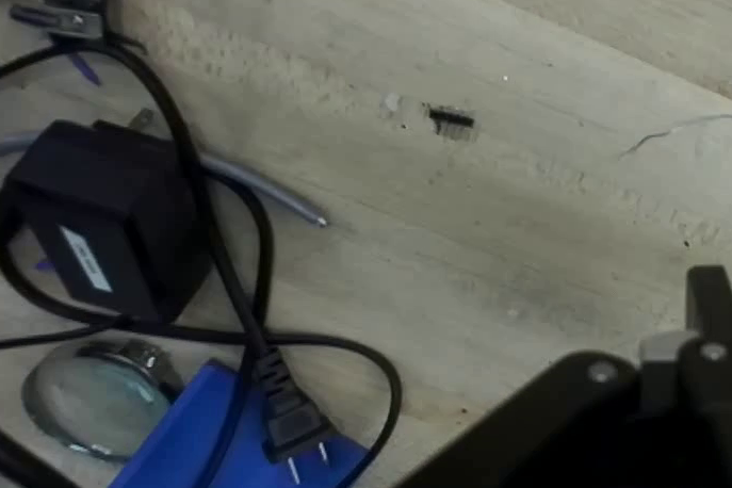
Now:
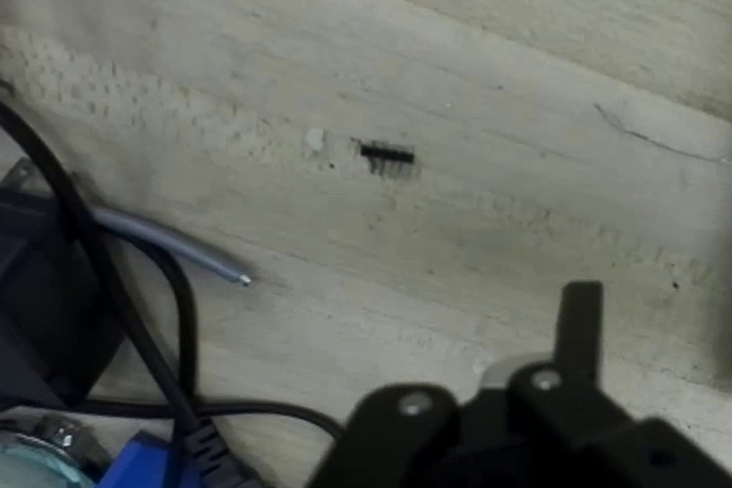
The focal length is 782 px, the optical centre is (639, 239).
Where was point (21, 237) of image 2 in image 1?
[150, 168]
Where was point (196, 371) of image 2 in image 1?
[268, 304]
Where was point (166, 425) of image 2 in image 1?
[236, 353]
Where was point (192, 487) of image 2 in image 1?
[256, 408]
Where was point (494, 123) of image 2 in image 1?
[543, 95]
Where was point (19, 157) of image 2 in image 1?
[143, 106]
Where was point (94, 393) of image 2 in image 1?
[178, 321]
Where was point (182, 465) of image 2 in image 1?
[247, 389]
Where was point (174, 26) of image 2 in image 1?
[285, 2]
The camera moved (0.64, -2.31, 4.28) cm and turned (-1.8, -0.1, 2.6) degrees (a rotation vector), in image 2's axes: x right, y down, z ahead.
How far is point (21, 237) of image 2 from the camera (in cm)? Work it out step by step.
In image 1: (150, 168)
Lens distortion: small
Corrected for the turn = (150, 168) rotated by (1.8, 0.1, -2.6) degrees = (147, 166)
Parallax in x = 147 − 21 = 126 px
Pixels from centre = 147 − 639 = -492 px
Depth = (focal length × move right − pixels from centre × move ahead) ÷ parallax = (782 × 0.64 − (-492) × 4.28) ÷ 126 = (500.48 − (-2105.76)) ÷ 126 = 2606.24 ÷ 126 = 20.7 cm
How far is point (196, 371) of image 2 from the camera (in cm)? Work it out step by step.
In image 1: (268, 304)
Lens distortion: small
Corrected for the turn = (268, 304) rotated by (1.8, 0.1, -2.6) degrees = (273, 296)
Parallax in x = 273 − 196 = 77 px
Pixels from centre = 273 − 639 = -366 px
Depth = (focal length × move right − pixels from centre × move ahead) ÷ parallax = (782 × 0.64 − (-366) × 4.28) ÷ 77 = (500.48 − (-1566.48)) ÷ 77 = 2066.96 ÷ 77 = 26.8 cm
